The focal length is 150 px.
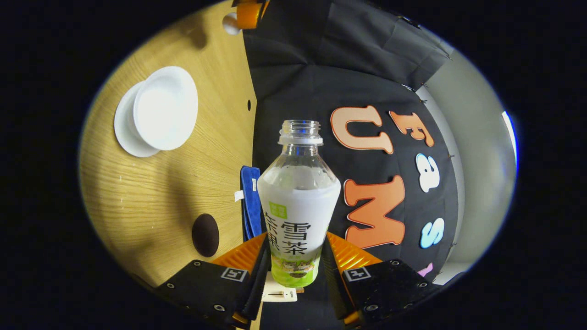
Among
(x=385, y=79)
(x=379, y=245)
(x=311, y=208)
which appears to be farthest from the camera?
(x=385, y=79)

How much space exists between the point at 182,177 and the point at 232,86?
0.343 metres

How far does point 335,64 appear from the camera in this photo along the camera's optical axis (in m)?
0.642

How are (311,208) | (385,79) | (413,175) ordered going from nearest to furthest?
(311,208) < (413,175) < (385,79)

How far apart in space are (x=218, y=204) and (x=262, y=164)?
11.66 inches

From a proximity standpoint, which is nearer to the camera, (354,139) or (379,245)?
(379,245)

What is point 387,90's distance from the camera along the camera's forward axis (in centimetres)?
68.4

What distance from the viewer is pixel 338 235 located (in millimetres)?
441

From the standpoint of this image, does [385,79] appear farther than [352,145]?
Yes

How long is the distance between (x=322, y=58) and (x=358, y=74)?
0.294 meters

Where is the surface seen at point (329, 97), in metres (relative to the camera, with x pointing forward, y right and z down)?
(0.620, 0.167, -0.385)

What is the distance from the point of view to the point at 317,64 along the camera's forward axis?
645 mm

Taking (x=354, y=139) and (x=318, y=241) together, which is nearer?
(x=318, y=241)

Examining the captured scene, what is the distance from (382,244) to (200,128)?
67.6 centimetres

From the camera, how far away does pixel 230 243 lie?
27.7cm

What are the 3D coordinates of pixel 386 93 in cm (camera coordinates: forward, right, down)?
(66.9, 57.0, -53.2)

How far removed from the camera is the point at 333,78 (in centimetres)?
65.7

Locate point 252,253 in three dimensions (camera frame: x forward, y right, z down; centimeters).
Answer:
(9.5, -3.3, 7.6)

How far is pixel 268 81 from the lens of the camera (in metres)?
0.607

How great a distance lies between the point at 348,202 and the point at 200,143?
473 millimetres

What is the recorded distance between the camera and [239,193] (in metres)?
0.397

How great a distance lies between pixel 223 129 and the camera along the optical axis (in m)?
0.320

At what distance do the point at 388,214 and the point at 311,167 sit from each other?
0.542 metres
